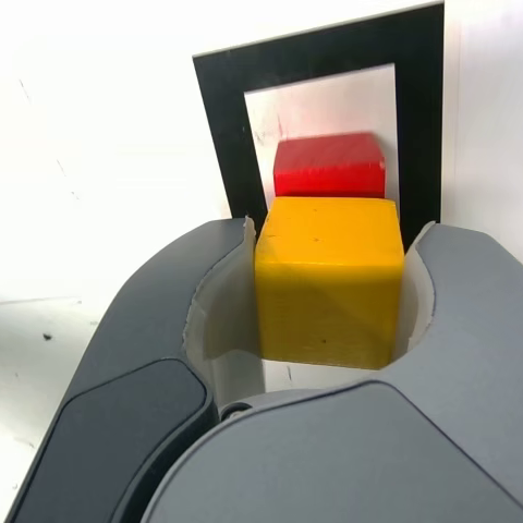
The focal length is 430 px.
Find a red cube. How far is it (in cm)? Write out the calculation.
Position in the image: (337, 163)
Edges: (275, 164), (384, 165)
Apparent size = sqrt((384 - 275)^2 + (165 - 164)^2) = 109 px
True size: about 4.0 cm
Distance from the camera = focal length * true size / apparent size = 430 * 4.0 / 109 = 15.8 cm
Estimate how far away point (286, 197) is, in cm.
15.3
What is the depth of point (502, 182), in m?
0.18
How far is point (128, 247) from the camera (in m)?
0.23
